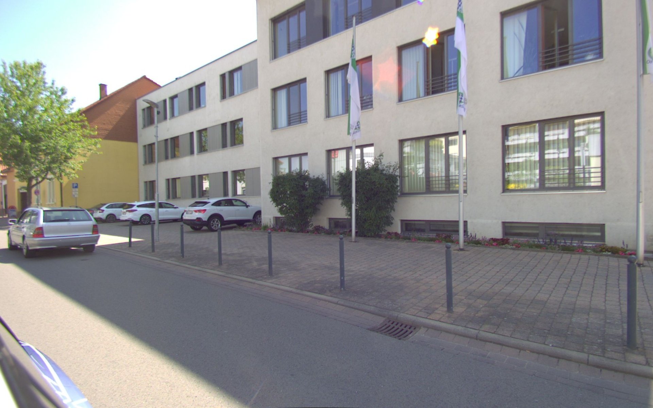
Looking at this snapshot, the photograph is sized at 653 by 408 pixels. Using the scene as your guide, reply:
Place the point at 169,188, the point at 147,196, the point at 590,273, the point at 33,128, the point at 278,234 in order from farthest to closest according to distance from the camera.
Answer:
the point at 147,196
the point at 169,188
the point at 33,128
the point at 278,234
the point at 590,273

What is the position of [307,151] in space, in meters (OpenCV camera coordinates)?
(-0.60, -2.21, 14.88)

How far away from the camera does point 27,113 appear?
990 inches

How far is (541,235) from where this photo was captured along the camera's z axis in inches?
374

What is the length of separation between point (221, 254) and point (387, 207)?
5562 mm

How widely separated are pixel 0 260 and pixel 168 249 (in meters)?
4.20

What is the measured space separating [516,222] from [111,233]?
18210mm

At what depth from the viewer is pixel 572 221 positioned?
8.95 metres

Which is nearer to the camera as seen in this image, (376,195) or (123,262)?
(123,262)

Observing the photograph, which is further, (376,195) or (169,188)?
(169,188)

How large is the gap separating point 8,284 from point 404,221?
10.8m

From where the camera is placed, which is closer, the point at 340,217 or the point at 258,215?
the point at 340,217

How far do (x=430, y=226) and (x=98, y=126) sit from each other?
30420 mm

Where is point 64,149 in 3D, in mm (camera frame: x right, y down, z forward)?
(-19550, -3959, 25784)

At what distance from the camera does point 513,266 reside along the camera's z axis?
674 cm

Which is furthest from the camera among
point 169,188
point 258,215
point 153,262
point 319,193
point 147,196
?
point 147,196

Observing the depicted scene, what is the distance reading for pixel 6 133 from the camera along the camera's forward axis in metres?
21.6

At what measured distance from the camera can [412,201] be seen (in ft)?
38.7

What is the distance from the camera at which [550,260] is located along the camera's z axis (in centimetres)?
716

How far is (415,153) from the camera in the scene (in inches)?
484

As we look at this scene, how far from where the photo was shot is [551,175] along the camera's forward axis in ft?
31.2

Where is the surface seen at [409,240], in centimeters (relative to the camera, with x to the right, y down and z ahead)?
(267, 113, 1030)

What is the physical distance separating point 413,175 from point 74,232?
10.7 m
